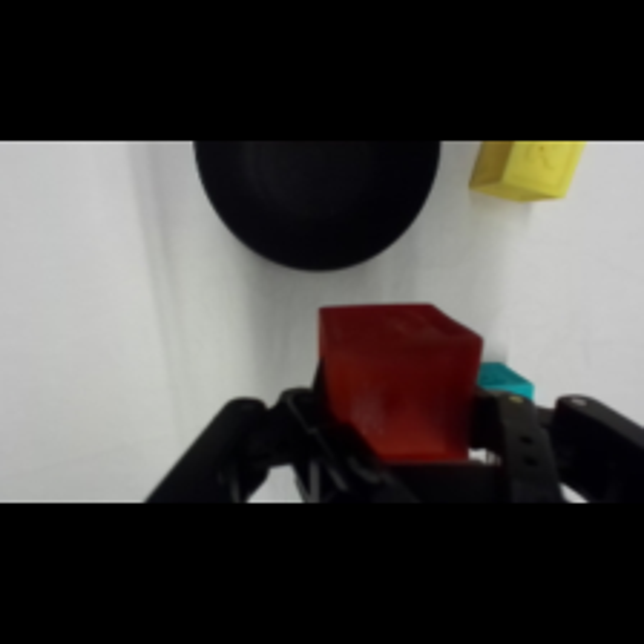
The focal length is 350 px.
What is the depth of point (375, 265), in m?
0.337
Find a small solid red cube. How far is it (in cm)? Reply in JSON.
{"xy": [403, 378], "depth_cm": 11.9}
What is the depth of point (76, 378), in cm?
34.3
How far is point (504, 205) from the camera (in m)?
0.331
